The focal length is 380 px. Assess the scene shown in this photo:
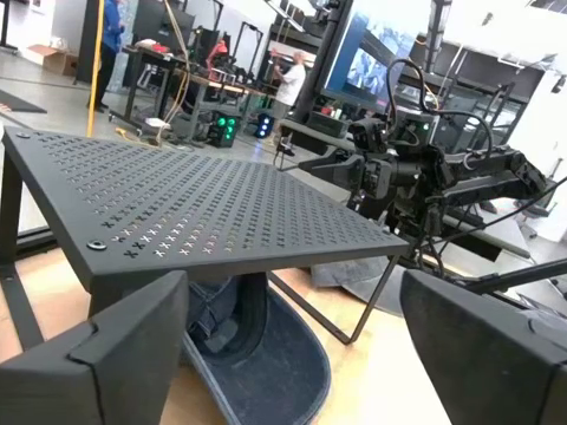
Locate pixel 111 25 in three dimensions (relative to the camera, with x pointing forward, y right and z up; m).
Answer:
(4.323, -2.004, 2.181)

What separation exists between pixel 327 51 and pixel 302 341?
3.220 feet

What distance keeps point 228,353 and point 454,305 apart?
0.282 m

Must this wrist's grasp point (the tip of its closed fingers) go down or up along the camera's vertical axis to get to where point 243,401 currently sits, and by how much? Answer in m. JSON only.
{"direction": "down", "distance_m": 0.125}

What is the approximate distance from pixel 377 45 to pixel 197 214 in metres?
1.337

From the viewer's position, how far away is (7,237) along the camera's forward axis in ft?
1.103

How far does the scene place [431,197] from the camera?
2.273 feet

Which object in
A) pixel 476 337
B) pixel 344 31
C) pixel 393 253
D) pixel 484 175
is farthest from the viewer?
pixel 344 31

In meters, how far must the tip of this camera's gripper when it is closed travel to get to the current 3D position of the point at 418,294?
0.033

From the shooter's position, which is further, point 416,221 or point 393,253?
point 416,221

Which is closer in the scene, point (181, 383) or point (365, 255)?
point (181, 383)

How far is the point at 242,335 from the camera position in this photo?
0.361 meters

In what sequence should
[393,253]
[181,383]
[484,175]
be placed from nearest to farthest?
[181,383]
[393,253]
[484,175]

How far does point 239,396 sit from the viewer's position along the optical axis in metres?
0.291

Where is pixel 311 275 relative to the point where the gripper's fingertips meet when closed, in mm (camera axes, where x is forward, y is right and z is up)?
(453, 37, -72)

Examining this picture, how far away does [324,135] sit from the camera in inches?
48.26

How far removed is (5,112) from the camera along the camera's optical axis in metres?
3.648

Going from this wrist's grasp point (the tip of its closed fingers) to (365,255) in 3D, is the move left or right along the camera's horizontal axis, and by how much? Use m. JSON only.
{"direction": "right", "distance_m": 0.067}

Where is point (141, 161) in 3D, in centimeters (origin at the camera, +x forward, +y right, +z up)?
(33.2, -12.6, 4.5)

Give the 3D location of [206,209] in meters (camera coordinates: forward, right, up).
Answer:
(0.281, -0.058, 0.002)

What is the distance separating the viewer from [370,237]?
0.362 meters

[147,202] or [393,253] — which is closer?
[147,202]

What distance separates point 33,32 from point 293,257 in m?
6.768

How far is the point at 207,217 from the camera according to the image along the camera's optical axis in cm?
26.7

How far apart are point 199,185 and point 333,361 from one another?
0.743 ft

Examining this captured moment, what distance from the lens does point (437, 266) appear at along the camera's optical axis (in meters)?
0.753

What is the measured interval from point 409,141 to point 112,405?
0.647m
